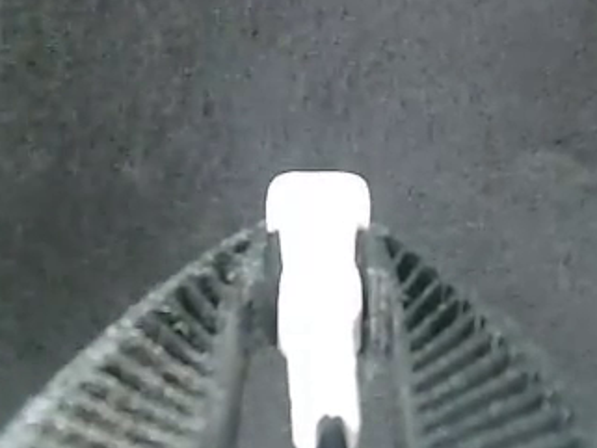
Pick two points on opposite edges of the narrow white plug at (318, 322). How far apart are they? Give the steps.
Real size ≈ 3.9 cm
Endpoints: (318, 171), (318, 421)
Size in the image = 421 - 171 = 250 px
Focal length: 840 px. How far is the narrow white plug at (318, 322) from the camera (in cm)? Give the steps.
Depth = focal length · real size / size in the image = 840 · 3.9 / 250 = 13.1 cm
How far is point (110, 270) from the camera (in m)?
0.209
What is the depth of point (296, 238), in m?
0.127
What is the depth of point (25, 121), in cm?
20.0
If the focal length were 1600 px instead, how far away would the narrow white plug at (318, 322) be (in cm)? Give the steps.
Depth = focal length · real size / size in the image = 1600 · 3.9 / 250 = 25.0 cm
